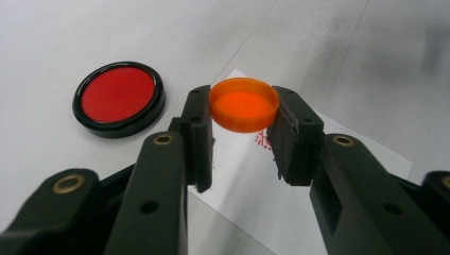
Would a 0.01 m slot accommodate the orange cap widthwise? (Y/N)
N
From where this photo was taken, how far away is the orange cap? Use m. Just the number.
0.085
